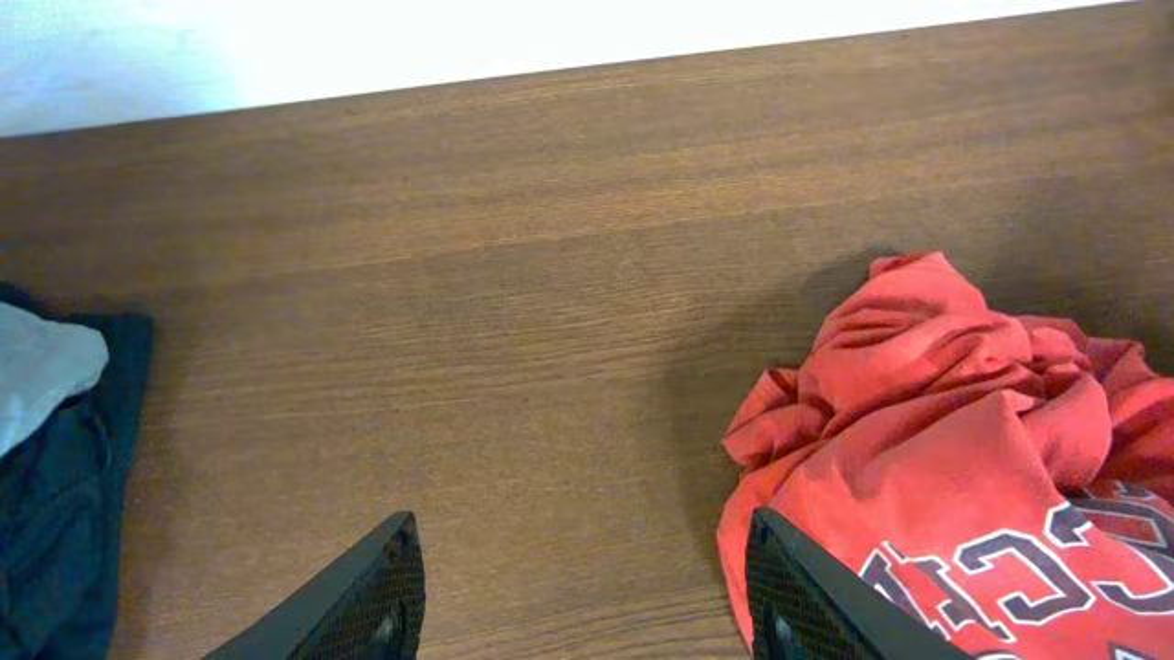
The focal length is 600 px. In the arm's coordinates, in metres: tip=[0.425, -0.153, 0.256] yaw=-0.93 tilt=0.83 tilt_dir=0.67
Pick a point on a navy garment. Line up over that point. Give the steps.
Navy garment: pixel (66, 468)
Spot straight below the gripper: (598, 557)
Offset right in the image ≈ -0.292 m
Offset up in the image ≈ 0.040 m
Image right, in the arm's axes = (cos(yaw), sin(yaw)) = (cos(-0.93), sin(-0.93)) = (0.598, -0.802)
Image up, in the arm's axes = (-sin(yaw), cos(yaw)) = (0.802, 0.598)
Move = offset right × image right + offset up × image up = -0.292 × (0.598, -0.802) + 0.040 × (0.802, 0.598) = (-0.143, 0.258) m
Target = tip + move = (0.425, -0.153) + (-0.143, 0.258) = (0.282, 0.105) m
Distance to move = √((-0.143)² + 0.258²) = 0.295 m
Lined up before moving (within 0.02 m)? 0.295 ≥ 0.02, so no
